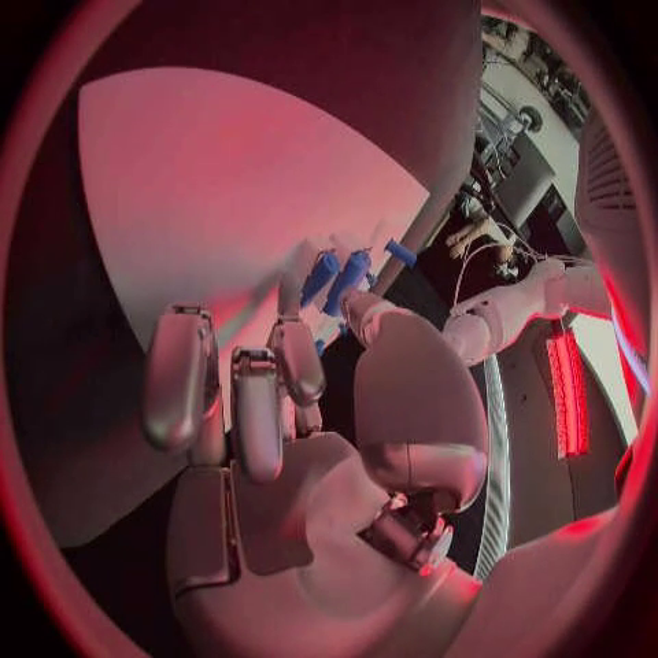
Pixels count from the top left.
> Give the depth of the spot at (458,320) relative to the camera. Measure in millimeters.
The spot at (458,320) appears at a camera distance of 320 millimeters.
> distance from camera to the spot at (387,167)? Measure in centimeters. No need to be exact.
Seen from the camera, the spot at (387,167) lies at a depth of 13 centimeters.
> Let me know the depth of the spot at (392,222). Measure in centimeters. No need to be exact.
The estimated depth of the spot at (392,222) from the camera is 22 centimeters.
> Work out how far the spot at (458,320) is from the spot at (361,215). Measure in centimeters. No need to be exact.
The distance of the spot at (458,320) from the spot at (361,215) is about 30 centimeters.
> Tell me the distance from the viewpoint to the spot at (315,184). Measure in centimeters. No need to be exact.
The camera is separated from the spot at (315,184) by 9 centimeters.
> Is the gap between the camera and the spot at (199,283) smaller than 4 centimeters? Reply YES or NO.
NO
